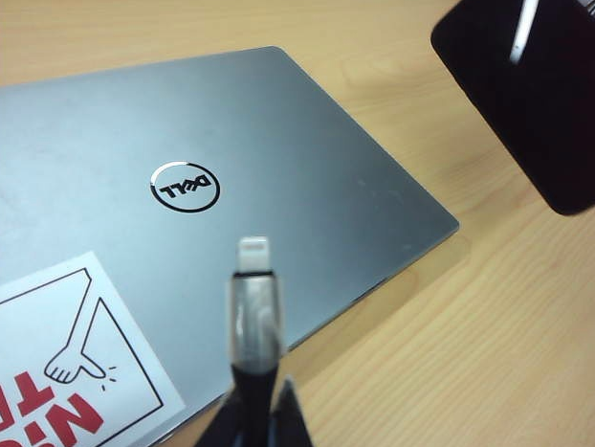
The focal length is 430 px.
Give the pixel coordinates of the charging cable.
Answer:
(252, 322)

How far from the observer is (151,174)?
260 mm

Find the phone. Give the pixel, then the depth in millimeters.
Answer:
(531, 86), 277 millimeters

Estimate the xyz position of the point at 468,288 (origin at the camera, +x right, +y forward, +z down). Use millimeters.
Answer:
(121, 307, 46)

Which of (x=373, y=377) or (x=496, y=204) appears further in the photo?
(x=496, y=204)

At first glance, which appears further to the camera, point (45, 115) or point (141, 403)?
point (45, 115)

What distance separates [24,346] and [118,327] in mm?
36

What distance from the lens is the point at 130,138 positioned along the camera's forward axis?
0.273 meters

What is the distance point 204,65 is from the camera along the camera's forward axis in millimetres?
341

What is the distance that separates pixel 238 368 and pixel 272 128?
25.5 cm

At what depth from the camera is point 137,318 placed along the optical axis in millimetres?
206

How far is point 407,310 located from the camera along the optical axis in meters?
0.280

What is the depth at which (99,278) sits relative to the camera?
0.696ft

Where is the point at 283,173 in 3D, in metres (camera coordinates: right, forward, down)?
(-0.009, 0.295, -0.034)

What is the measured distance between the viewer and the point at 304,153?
1.028 ft

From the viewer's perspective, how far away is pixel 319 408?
225 millimetres

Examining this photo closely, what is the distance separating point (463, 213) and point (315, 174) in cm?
13.8

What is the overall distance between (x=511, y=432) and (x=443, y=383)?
1.78 inches

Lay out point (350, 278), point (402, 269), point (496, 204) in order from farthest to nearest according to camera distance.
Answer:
1. point (496, 204)
2. point (402, 269)
3. point (350, 278)
